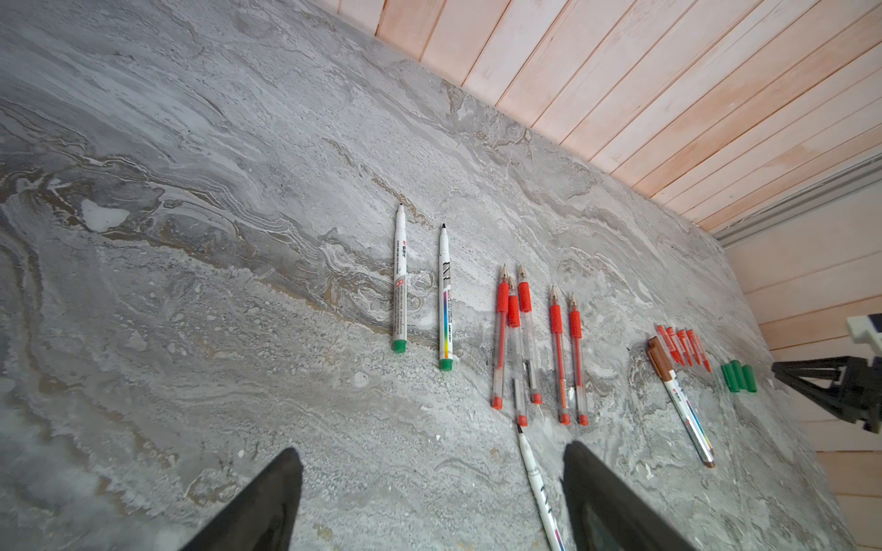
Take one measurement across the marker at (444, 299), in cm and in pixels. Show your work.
Actual size ≈ 13.4 cm
Edges: (442, 223), (446, 371)
Apparent size = √((446 − 442)² + (371 − 223)²) = 148 px
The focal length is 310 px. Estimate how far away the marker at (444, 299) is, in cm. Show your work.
Depth = focal length × actual size / apparent size = 310 × 13.4 / 148 = 28.1 cm
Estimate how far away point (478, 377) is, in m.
0.266
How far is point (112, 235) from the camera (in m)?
0.182
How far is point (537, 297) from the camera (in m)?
0.343
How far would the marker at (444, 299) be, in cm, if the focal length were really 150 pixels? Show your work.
Depth = focal length × actual size / apparent size = 150 × 13.4 / 148 = 13.6 cm
